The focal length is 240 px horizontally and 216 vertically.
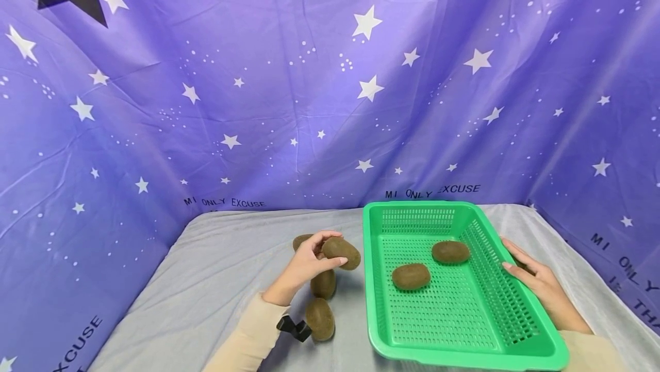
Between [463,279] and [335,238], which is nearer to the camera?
[335,238]

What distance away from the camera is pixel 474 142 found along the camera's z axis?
54.8 centimetres

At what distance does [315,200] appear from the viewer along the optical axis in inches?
27.52

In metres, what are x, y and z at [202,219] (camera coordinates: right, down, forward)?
(-0.390, 0.116, 0.750)

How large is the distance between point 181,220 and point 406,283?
26.79 inches

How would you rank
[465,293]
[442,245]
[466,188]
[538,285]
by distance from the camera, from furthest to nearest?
[466,188], [442,245], [465,293], [538,285]

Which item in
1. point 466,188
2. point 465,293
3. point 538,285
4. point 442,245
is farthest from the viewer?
point 466,188

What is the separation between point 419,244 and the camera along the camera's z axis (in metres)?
0.598

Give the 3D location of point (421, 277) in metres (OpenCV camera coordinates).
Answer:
(0.191, 0.203, 0.484)

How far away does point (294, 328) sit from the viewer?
1.257 feet

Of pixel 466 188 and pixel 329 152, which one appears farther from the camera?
pixel 466 188

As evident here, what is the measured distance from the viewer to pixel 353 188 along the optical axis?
0.662 m

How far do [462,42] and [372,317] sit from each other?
1.864ft

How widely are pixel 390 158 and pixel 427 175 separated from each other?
107 mm

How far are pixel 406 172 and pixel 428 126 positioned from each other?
14.0 centimetres

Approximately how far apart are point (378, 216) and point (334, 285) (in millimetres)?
208

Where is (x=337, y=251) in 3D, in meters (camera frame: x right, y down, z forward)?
(0.019, 0.129, 0.431)

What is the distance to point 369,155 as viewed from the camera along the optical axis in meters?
0.586

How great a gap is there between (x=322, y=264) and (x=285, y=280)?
68mm

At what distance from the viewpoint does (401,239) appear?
618 mm

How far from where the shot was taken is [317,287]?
50.1cm

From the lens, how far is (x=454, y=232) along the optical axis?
1.944ft

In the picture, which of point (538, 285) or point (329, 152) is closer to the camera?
point (538, 285)
